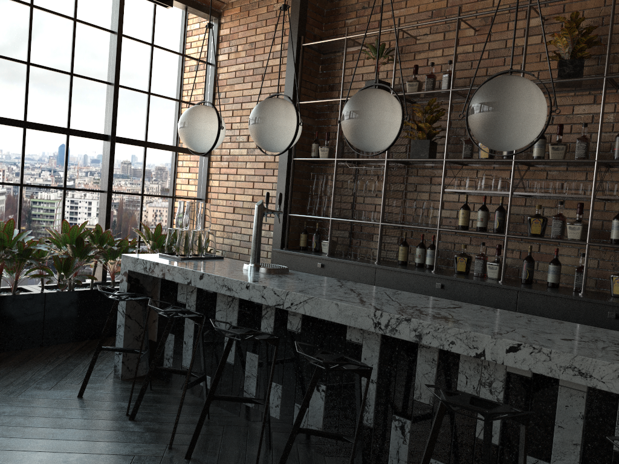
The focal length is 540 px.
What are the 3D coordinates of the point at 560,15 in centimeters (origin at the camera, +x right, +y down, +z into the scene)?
(196, -169, 418)

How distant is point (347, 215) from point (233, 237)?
54.8 inches

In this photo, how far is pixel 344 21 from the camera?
218 inches

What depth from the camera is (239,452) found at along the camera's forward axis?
2887mm

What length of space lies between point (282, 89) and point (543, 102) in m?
3.59

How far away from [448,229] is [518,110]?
7.09 feet

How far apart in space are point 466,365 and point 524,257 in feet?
7.32

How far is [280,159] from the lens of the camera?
5519 mm

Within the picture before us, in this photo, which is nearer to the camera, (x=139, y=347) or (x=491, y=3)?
(x=139, y=347)

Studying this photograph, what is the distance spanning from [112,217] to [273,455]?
345 centimetres

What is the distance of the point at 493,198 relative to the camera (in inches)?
177

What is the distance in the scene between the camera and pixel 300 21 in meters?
5.41

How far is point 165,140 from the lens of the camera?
5882 mm

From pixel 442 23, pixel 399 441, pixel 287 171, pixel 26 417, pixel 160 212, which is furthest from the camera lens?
pixel 160 212

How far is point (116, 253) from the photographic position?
5.03 metres

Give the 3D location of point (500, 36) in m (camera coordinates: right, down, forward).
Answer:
(1.60, -1.64, 4.49)

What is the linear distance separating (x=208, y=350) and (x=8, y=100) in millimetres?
2946

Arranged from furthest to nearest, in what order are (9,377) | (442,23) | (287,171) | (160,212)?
1. (160,212)
2. (287,171)
3. (442,23)
4. (9,377)

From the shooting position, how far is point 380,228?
4.78 metres

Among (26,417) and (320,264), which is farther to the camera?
(320,264)

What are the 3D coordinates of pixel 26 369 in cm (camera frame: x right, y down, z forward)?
(-206, 100, 391)

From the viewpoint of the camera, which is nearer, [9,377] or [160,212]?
[9,377]

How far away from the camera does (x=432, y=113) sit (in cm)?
461
